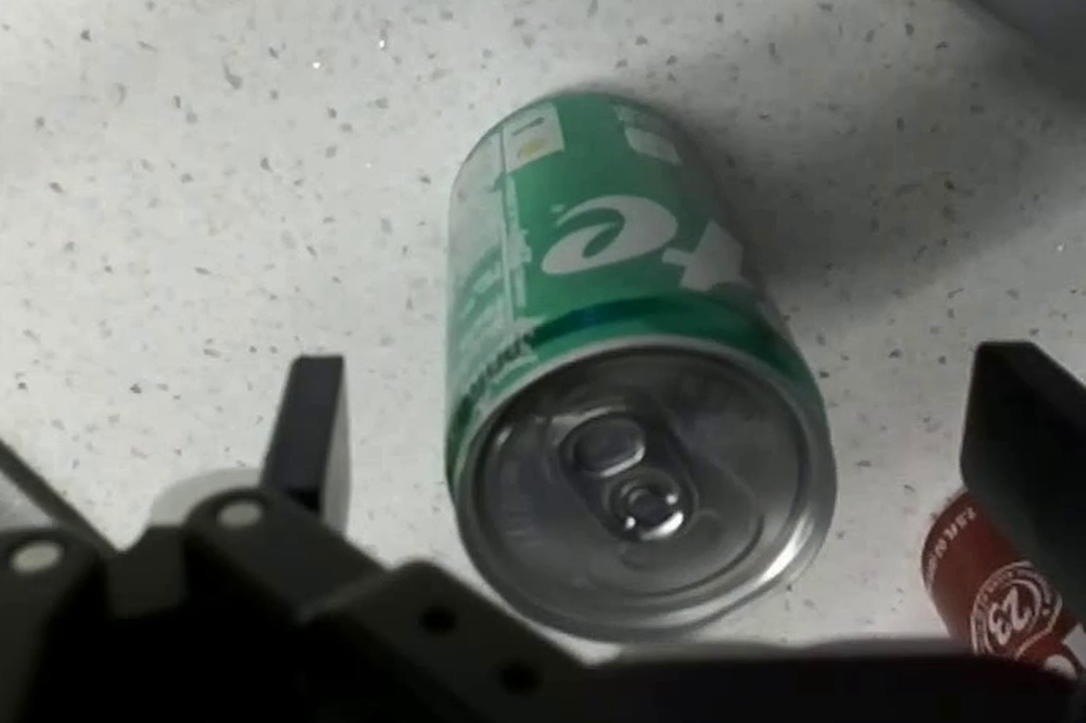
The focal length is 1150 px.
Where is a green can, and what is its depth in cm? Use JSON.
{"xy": [629, 341], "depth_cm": 15.4}
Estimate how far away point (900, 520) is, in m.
0.300
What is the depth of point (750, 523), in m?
0.164
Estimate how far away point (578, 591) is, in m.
0.170
